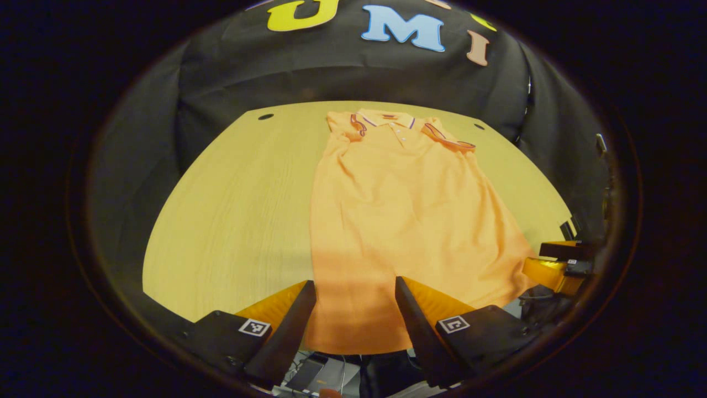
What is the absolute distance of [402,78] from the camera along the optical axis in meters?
0.55

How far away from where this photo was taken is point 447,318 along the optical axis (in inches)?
2.81

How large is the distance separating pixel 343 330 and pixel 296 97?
0.85 meters

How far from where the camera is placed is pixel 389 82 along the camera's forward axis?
0.57m

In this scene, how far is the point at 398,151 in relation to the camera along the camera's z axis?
346 millimetres

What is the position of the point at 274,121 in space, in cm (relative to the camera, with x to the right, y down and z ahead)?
(-25.0, -29.7, 46.3)

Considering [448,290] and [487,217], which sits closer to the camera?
[448,290]

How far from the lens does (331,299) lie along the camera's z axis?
15.7 cm

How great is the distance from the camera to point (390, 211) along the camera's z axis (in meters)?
0.24

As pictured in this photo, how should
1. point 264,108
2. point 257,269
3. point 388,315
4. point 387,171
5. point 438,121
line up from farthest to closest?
point 264,108, point 438,121, point 387,171, point 257,269, point 388,315

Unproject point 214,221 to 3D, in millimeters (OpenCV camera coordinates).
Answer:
(-214, 30, 208)

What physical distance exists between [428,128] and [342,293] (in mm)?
461

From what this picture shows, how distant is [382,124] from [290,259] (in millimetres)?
441

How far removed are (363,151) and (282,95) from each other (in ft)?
1.94

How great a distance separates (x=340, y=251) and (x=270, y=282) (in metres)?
0.09

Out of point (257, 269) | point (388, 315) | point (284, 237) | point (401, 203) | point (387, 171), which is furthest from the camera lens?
point (387, 171)

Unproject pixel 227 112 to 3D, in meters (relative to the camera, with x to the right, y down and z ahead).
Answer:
(-0.621, -0.512, 0.590)

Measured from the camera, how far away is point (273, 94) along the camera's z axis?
1.893 ft

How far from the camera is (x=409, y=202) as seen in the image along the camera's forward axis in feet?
0.82

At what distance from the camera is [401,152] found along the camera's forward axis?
343 mm

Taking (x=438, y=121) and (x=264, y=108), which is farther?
(x=264, y=108)

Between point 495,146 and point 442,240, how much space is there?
1.738ft

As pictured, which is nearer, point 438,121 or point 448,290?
point 448,290
